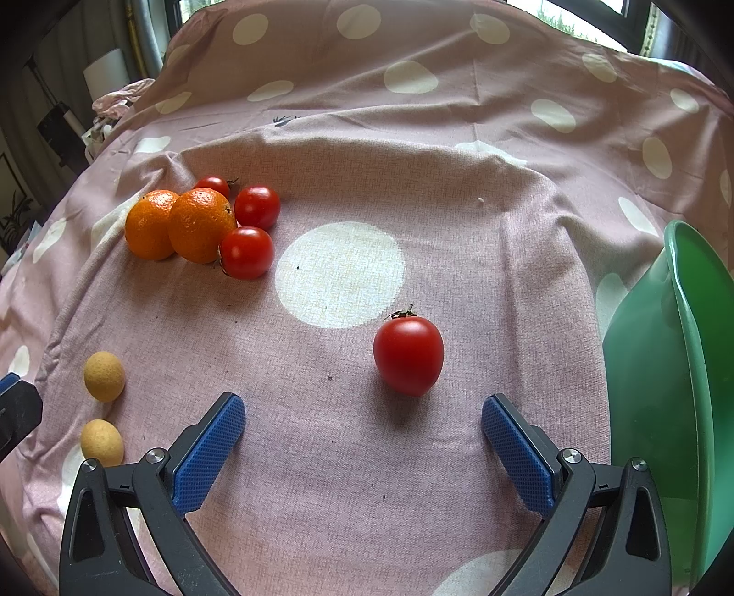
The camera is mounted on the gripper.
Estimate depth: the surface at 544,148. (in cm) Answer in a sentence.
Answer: The distance from the camera to the surface at 544,148 is 22.7 centimeters.
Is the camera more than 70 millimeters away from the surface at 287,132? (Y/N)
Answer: Y.
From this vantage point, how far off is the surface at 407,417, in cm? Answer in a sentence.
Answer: Along the camera's viewing axis, the surface at 407,417 is 10.7 centimeters out.
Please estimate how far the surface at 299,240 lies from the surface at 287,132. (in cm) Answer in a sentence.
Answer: The Euclidean distance from the surface at 299,240 to the surface at 287,132 measures 9.2 centimeters.
